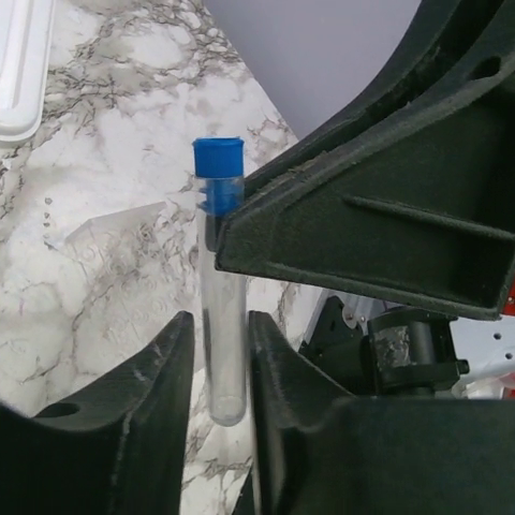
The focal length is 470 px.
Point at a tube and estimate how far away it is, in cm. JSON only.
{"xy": [217, 150], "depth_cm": 11.4}
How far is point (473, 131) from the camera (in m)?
0.124
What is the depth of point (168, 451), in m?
0.103
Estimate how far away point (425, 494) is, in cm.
3.0
